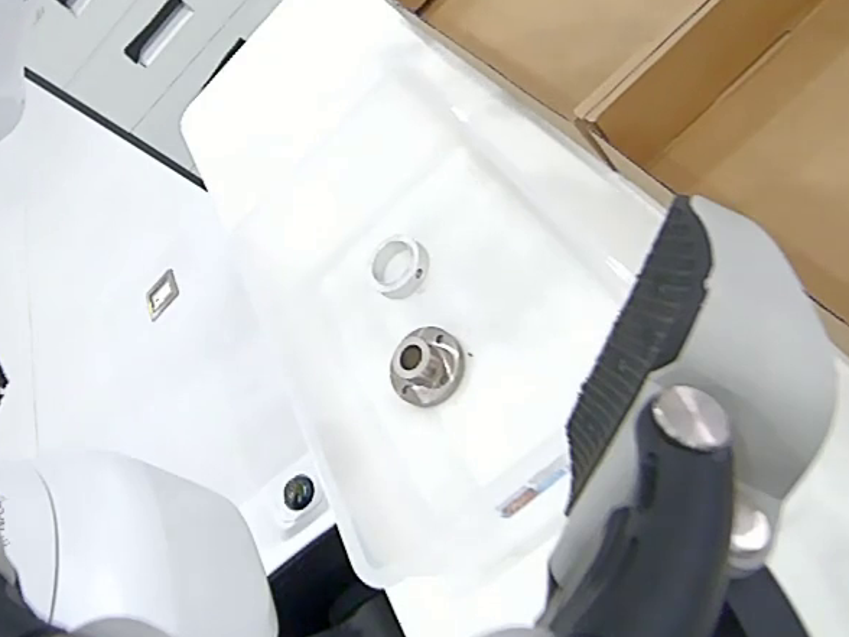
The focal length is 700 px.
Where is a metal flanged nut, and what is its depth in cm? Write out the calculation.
Position in the image: (429, 358)
Opposite edges: (408, 402), (444, 330)
Apparent size = sqrt((444 - 408)**2 + (402 - 330)**2) = 80 px
True size ~ 5.5 cm
Depth = focal length * true size / apparent size = 700 * 5.5 / 80 = 48.1 cm
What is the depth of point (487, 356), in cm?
46.2
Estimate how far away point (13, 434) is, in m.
2.413
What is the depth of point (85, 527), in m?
0.468
